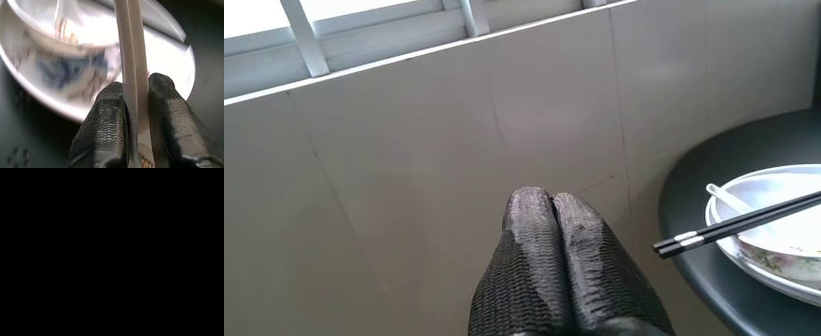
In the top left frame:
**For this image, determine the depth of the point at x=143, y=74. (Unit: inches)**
3.1in from the camera.

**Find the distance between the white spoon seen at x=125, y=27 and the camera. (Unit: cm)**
Its depth is about 7.4cm.

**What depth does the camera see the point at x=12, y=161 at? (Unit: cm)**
Its depth is about 16.8cm.

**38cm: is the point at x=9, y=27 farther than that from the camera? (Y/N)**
N.

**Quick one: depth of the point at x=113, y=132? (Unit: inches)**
2.4in.

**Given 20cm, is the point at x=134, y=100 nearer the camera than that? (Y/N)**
Y.

